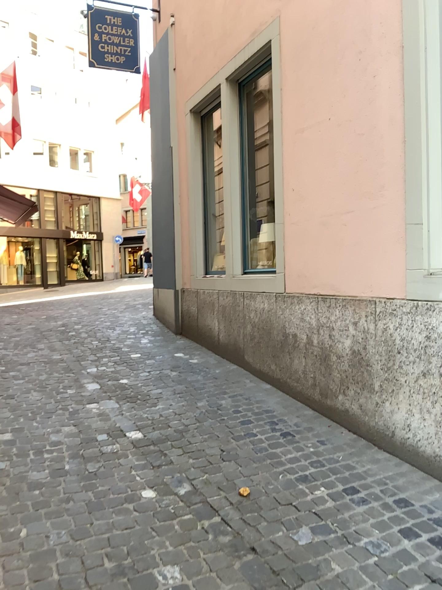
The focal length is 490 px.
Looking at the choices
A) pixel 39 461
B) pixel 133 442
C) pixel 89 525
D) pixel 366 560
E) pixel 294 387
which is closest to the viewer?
pixel 366 560

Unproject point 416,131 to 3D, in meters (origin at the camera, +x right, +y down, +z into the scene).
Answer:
(1.11, -0.92, 2.81)

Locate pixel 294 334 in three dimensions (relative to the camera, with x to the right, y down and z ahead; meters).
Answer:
(0.60, 0.34, 4.05)

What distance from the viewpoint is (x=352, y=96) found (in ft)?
10.8

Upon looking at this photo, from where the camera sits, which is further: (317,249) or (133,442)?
(317,249)

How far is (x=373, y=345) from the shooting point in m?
3.20

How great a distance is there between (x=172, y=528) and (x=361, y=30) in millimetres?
3145

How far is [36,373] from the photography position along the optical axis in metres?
4.59

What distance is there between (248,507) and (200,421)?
1131 mm

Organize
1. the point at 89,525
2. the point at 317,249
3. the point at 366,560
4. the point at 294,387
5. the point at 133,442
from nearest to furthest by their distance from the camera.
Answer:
1. the point at 366,560
2. the point at 89,525
3. the point at 133,442
4. the point at 317,249
5. the point at 294,387

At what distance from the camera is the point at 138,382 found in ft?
14.6

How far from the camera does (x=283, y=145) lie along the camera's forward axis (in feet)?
13.6

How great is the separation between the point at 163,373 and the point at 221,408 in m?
1.08

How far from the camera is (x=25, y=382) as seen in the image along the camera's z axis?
4.31m

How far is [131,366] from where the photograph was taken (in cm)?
495

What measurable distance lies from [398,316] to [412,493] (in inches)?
39.9

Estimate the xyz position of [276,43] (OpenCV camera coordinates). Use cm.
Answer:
(46, -210, 415)

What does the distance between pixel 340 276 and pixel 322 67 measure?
153 cm

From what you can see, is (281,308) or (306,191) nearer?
(306,191)

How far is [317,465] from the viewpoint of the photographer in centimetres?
291

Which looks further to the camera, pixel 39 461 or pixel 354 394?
pixel 354 394

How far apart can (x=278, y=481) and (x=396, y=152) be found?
2.05m

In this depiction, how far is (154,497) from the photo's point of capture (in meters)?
2.56
